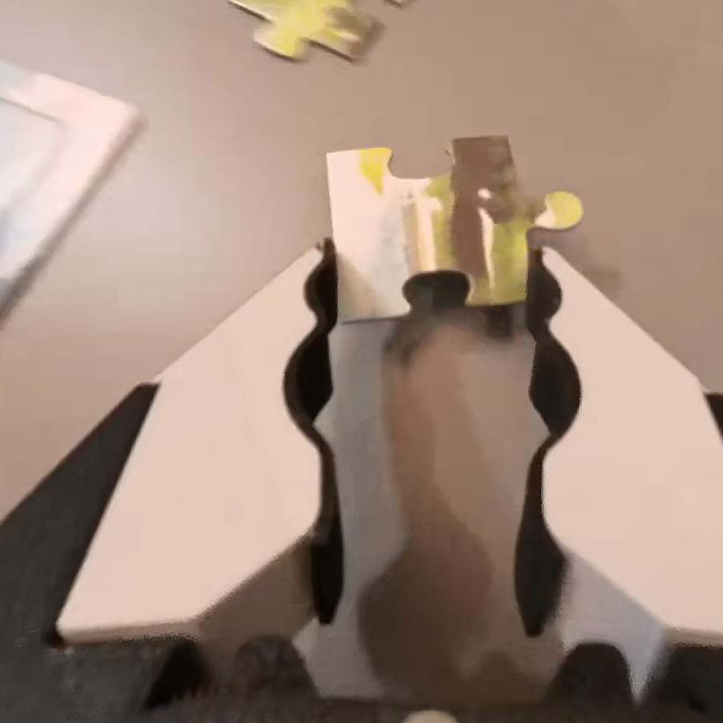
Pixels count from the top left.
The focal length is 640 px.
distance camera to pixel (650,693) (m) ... 0.066
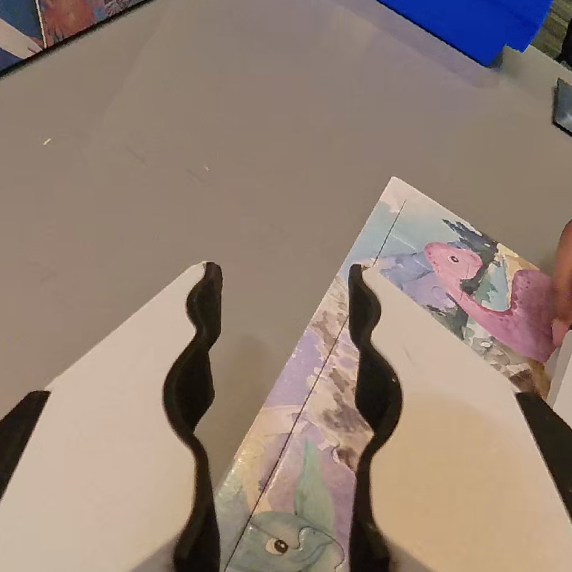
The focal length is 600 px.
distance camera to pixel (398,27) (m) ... 0.545
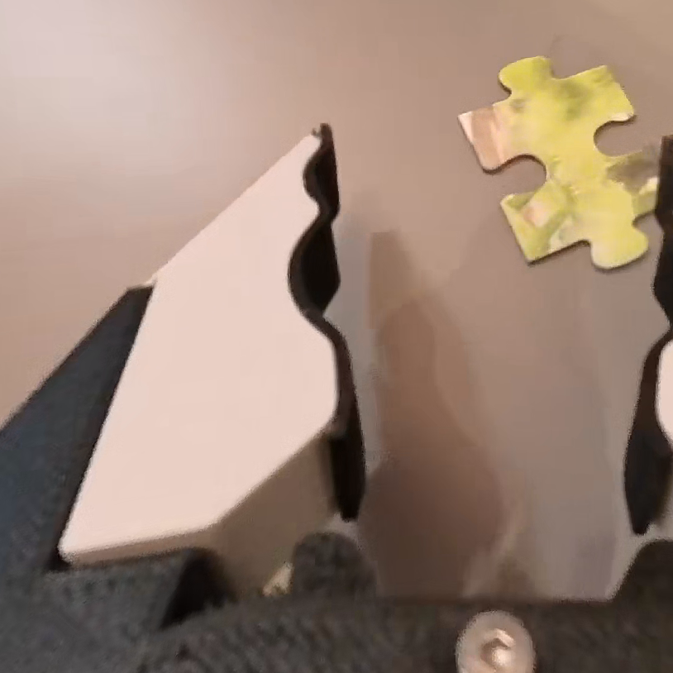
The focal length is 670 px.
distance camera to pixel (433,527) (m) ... 0.152
